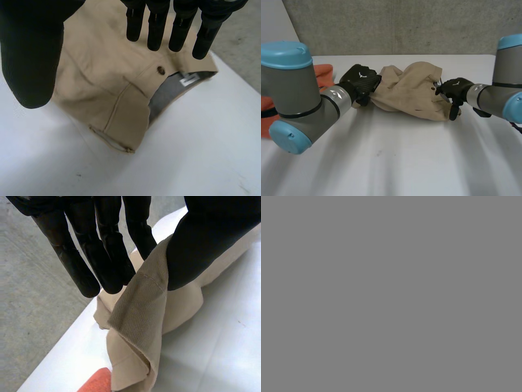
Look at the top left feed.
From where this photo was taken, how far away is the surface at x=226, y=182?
I'd estimate 22.8 cm.

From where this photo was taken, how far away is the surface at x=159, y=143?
I'd estimate 22.3 cm.

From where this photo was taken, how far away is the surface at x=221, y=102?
I'd estimate 35.2 cm.

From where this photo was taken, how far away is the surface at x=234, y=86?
I'd estimate 44.1 cm.

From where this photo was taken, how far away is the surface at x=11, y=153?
I'd estimate 15.4 cm.

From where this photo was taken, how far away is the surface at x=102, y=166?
I'd estimate 17.6 cm.

